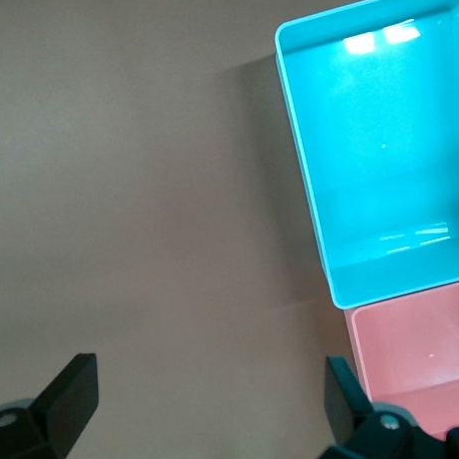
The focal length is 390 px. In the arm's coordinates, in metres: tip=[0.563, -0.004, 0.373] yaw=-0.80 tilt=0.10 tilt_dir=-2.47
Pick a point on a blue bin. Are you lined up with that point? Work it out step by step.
Blue bin: pixel (399, 162)
Going straight down, the gripper lands at: (231, 209)
Error right in the picture: about 0.223 m
Error up in the picture: about 0.062 m
Picture right, in the arm's axes = (cos(yaw), sin(yaw)) = (cos(-0.80), sin(-0.80)) = (0.697, -0.717)
Picture up, in the arm's axes = (-sin(yaw), cos(yaw)) = (0.717, 0.697)
Move = error right * picture right + error up * picture up = 0.223 * (0.697, -0.717) + 0.062 * (0.717, 0.697) = (0.200, -0.117) m
Target = tip + move = (0.563, -0.004) + (0.200, -0.117) = (0.763, -0.121) m
Length of the move = sqrt(0.200^2 + (-0.117)^2) = 0.232 m
Lined up (within 0.02 m)? 0.232 >= 0.02, so no
